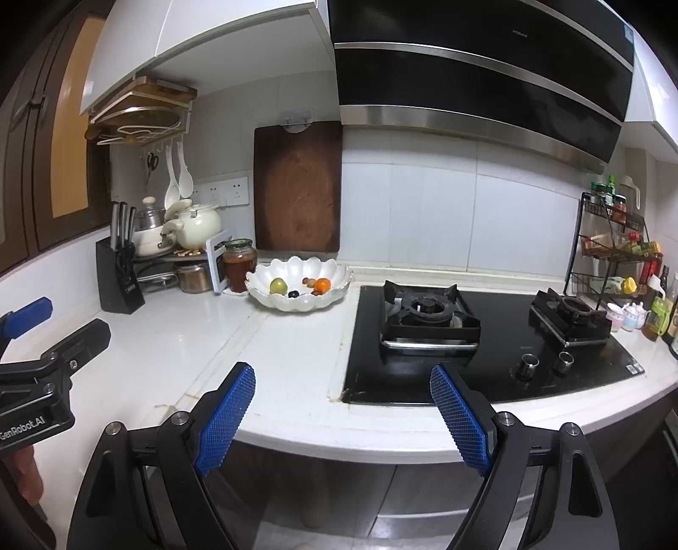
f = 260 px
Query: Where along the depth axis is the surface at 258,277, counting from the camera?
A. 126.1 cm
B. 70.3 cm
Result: B.
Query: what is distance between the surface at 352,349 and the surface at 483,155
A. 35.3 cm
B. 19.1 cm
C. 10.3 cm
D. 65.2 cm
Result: D.
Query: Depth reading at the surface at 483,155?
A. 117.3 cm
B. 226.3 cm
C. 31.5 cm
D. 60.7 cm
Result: D.
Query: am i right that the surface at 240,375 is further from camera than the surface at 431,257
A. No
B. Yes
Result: A.
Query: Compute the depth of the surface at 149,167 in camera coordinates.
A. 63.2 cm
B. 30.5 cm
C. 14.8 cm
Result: A.
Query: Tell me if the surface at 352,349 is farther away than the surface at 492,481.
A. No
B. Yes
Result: B.
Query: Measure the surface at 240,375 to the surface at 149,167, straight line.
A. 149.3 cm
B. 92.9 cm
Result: B.
